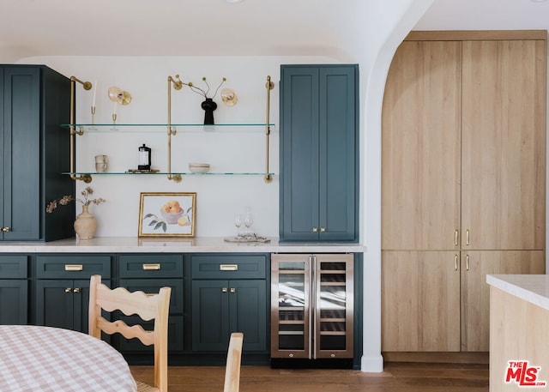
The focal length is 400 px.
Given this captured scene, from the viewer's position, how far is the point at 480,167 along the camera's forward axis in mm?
3146

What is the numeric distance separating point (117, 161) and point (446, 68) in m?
2.91

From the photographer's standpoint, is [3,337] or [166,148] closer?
[3,337]

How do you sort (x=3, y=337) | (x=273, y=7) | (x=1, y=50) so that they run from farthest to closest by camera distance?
(x=1, y=50) > (x=273, y=7) > (x=3, y=337)

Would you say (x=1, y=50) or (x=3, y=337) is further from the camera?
(x=1, y=50)

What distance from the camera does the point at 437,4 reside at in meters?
2.74

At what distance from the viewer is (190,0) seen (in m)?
2.64

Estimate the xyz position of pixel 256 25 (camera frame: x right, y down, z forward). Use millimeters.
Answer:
(-138, -1276, 3018)

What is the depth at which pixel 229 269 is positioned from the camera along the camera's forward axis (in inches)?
121

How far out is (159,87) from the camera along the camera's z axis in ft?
12.1

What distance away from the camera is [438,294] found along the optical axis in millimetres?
3168

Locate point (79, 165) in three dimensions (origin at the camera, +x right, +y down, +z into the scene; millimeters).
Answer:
(-1782, -282, 3688)

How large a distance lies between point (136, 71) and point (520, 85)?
322 cm

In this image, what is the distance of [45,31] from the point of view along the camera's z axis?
3.16 metres

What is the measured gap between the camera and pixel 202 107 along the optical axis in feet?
11.7

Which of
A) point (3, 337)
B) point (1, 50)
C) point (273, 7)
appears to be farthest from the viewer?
point (1, 50)

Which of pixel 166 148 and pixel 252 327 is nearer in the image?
pixel 252 327

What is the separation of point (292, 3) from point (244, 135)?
127 cm

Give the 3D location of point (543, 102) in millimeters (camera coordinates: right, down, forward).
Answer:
(2081, -724, 3125)

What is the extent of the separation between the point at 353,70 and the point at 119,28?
72.4 inches

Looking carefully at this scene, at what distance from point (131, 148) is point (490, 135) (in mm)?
3032

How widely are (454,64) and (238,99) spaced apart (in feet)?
5.92

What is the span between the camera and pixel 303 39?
328cm
